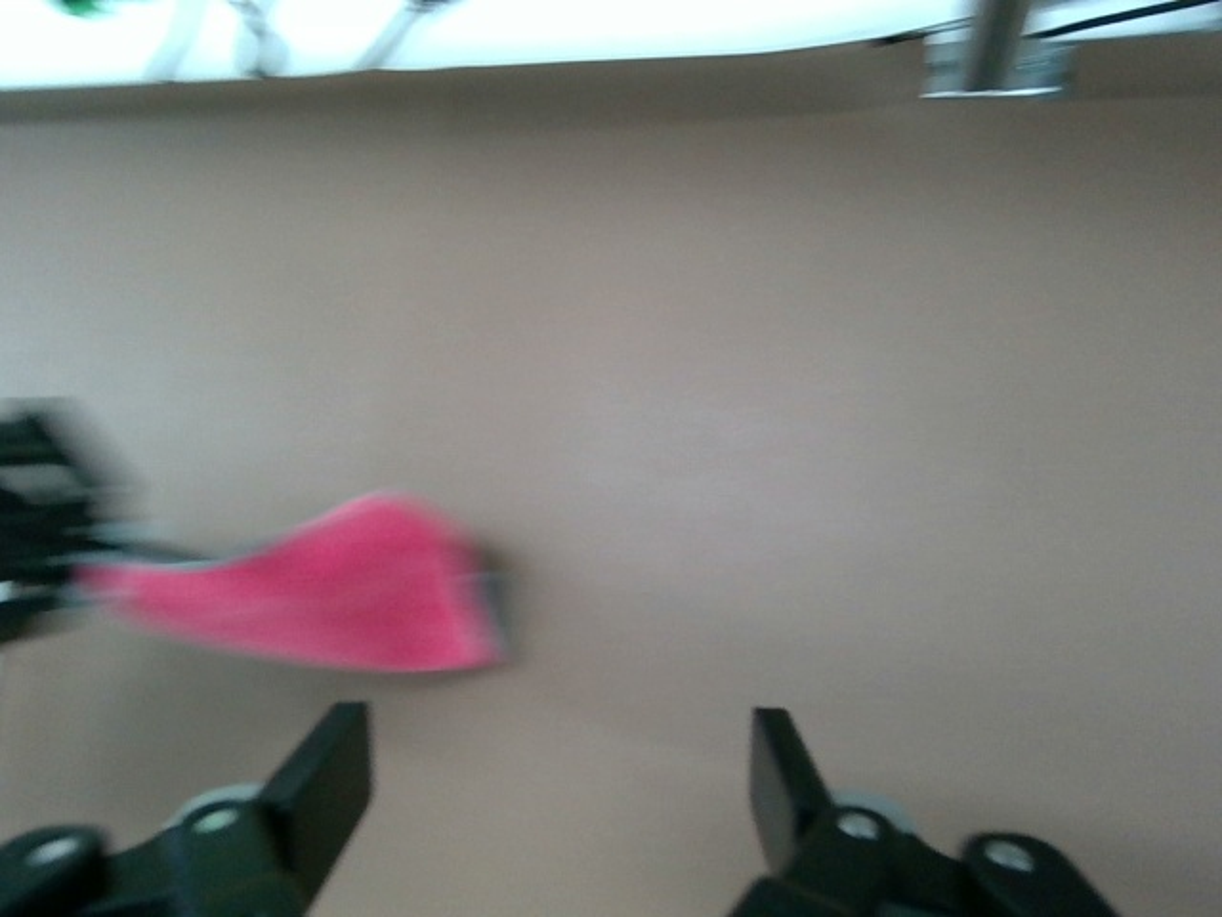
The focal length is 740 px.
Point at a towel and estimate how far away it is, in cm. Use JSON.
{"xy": [344, 583], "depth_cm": 44.3}
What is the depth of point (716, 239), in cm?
54.4
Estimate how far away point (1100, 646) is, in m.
0.424
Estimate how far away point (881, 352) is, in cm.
49.3
